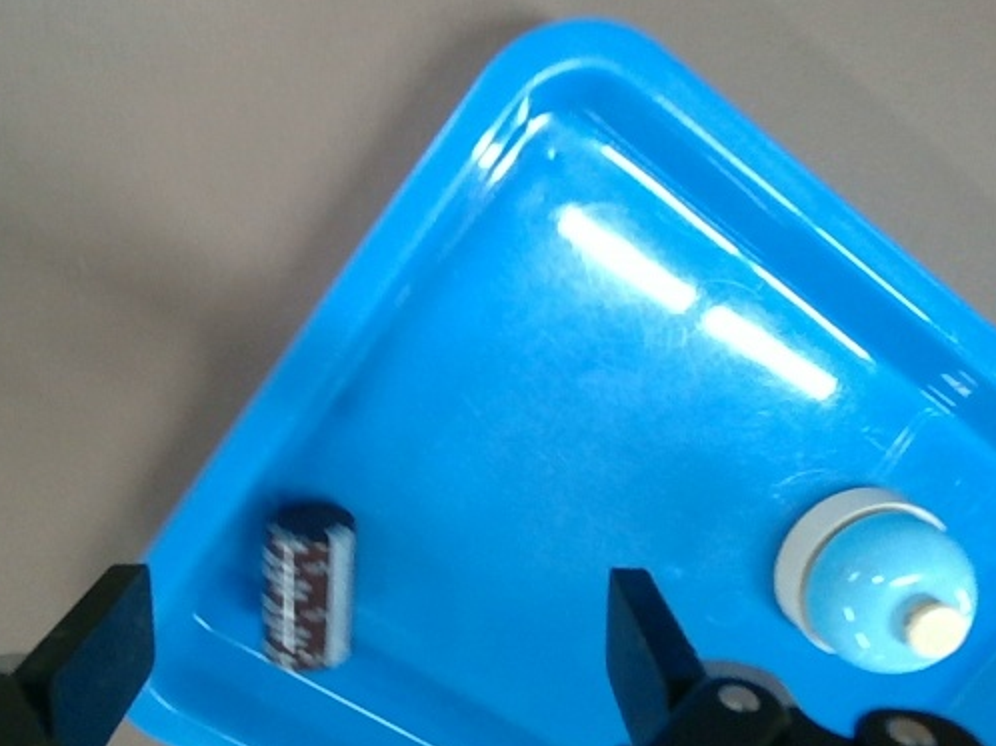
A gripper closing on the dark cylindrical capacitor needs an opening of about 26 millimeters.
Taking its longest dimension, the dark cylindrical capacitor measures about 52 millimeters.
